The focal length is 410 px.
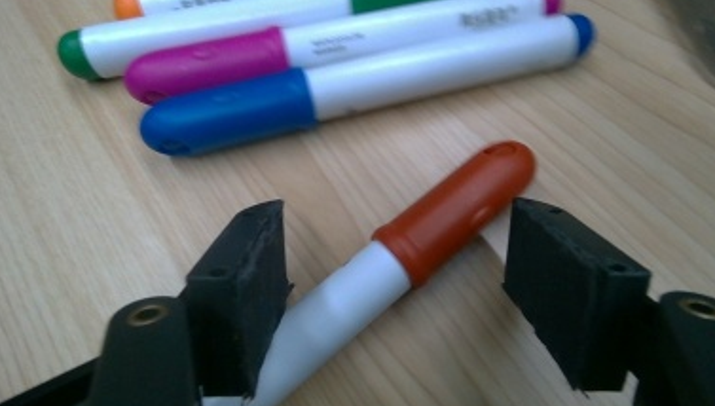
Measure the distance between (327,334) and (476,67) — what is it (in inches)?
3.36

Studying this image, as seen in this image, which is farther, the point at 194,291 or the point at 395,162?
the point at 395,162

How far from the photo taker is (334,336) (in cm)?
9.4

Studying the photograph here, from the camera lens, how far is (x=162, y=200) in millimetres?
116

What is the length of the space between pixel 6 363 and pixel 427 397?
101 millimetres

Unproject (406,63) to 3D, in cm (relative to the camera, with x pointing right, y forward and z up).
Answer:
(1.4, 11.7, 4.0)

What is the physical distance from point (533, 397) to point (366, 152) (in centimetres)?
7.6

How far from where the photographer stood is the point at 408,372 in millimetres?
98

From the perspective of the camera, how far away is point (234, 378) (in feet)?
0.21

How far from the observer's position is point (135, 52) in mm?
123

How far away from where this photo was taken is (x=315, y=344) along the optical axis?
0.304 feet

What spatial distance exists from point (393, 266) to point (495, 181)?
3.5 centimetres

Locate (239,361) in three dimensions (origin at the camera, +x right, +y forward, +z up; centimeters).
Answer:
(-1.8, 6.4, -2.5)

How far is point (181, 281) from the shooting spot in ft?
0.35

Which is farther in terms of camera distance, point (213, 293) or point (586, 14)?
point (586, 14)

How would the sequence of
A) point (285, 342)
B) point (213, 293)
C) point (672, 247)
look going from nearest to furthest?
point (213, 293), point (285, 342), point (672, 247)

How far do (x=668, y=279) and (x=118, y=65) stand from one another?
0.545 ft

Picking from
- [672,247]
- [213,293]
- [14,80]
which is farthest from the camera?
[14,80]

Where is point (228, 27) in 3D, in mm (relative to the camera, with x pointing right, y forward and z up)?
(-39, 124, 53)

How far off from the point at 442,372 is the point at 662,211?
0.252ft

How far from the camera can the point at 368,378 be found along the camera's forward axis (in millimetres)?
98

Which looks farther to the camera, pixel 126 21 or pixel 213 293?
pixel 126 21

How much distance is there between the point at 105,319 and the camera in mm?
104
